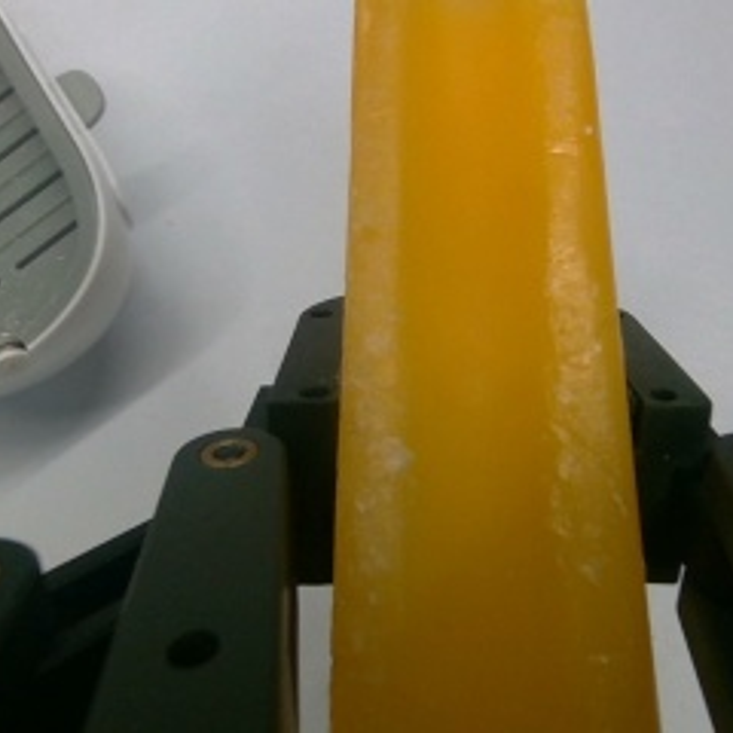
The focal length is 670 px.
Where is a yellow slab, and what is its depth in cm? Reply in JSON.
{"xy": [487, 575], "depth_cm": 6.8}
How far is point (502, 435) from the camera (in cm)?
7.3
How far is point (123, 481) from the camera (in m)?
0.203
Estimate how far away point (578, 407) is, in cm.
7.3
